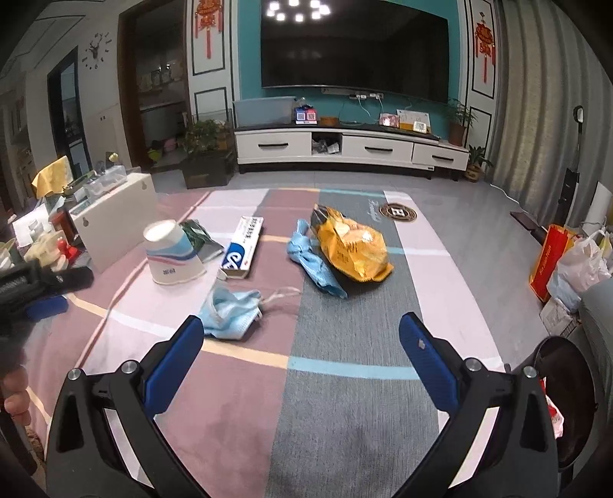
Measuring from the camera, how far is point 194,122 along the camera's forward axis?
1872mm

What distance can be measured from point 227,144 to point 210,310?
1.933m

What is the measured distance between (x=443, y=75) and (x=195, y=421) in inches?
102.03

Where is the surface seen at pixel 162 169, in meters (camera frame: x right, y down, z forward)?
(-1.706, -0.958, 2.363)

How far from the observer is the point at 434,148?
168.3 centimetres

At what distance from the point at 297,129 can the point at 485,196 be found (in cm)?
177.7

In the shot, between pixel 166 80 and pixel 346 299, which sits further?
pixel 166 80

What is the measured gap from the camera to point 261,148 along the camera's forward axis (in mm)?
1762

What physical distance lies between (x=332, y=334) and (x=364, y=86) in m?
2.082

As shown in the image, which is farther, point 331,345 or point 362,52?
point 362,52

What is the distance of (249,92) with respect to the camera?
171.9 centimetres

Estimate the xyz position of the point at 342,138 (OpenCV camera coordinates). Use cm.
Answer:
(30.5, -87.5, 170.6)

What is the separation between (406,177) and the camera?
1.855 metres

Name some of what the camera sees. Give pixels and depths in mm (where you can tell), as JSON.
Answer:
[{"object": "mask", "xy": [230, 310], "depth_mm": 236}, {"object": "black bin", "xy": [567, 387]}, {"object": "snack bag", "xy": [353, 245], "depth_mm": 307}]

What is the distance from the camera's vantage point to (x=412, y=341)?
9.1 cm

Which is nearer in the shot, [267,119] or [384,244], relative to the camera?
[384,244]

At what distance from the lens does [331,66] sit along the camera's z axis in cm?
153.0

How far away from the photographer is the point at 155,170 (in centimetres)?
237.2
